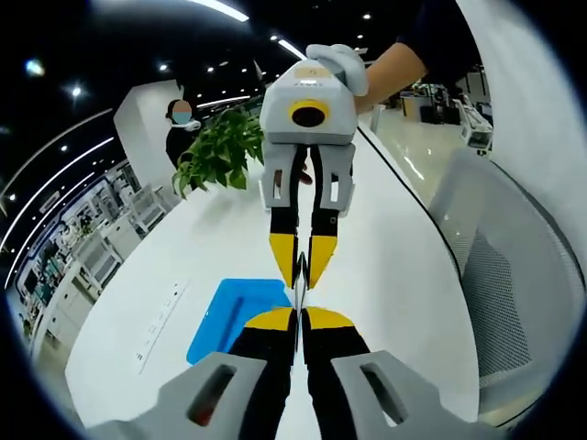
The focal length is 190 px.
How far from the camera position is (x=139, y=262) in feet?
1.895

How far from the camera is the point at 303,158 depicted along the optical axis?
0.569 ft

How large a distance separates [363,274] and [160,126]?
351.8 cm

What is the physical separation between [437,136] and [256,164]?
13.783 ft

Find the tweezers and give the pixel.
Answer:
(300,291)

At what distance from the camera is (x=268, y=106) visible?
0.116m

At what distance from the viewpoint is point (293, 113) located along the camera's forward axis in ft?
0.385

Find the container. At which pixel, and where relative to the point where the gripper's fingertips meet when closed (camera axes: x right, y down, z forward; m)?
[231,317], offset (-0.121, 0.114, 0.183)

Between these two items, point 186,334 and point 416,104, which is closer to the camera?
point 186,334

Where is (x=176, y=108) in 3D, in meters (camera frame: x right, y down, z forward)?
(-1.011, -0.935, 1.181)

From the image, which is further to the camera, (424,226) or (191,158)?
(191,158)

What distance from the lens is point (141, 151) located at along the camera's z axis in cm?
232.0

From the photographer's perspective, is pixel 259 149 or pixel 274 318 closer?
pixel 274 318

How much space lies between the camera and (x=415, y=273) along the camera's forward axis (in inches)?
10.54

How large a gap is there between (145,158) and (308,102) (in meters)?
3.566

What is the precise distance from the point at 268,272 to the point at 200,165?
45.0 centimetres

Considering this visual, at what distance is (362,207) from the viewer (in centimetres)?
46.2

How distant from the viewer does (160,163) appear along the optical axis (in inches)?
95.05

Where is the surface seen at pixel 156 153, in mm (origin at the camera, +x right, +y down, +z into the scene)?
(-2218, -1053, 2313)
